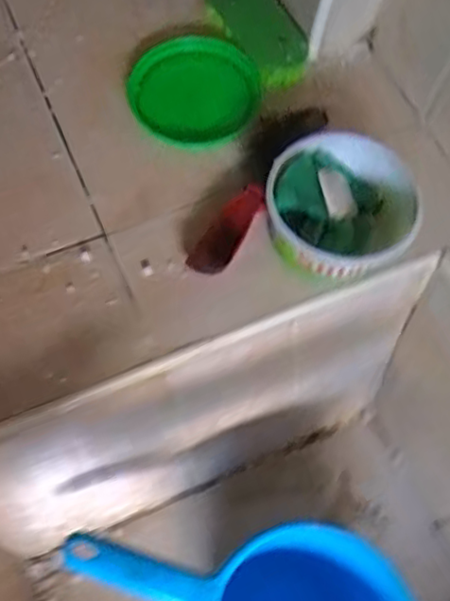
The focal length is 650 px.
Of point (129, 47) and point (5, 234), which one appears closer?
point (5, 234)

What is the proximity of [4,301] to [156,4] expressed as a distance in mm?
354

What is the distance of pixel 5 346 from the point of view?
0.48 metres

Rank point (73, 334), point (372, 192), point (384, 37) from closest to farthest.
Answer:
1. point (73, 334)
2. point (372, 192)
3. point (384, 37)

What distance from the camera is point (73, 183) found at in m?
0.55

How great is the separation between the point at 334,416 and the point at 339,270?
204 mm

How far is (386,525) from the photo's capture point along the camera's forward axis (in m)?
0.62

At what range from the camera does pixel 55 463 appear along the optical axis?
1.654 ft

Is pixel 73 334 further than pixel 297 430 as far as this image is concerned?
No

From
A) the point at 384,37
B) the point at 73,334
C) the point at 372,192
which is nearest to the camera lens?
the point at 73,334

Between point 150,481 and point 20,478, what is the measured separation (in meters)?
0.13

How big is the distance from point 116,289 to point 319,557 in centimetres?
25.6

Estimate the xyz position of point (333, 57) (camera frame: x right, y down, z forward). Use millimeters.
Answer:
(98, -223, 619)

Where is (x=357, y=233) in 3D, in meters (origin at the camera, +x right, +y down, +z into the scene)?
(0.101, -0.052, 0.519)

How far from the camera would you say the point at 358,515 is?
0.62m

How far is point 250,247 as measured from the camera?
518 mm

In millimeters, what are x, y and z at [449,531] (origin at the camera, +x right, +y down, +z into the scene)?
(202, 209, 611)

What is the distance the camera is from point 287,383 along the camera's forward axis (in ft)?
1.90

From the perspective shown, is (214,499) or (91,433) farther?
(214,499)

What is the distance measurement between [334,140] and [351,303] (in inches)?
5.12

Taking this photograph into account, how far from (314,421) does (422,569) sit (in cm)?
16.1

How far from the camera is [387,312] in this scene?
0.58 metres

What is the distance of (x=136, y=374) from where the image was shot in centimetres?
48.2
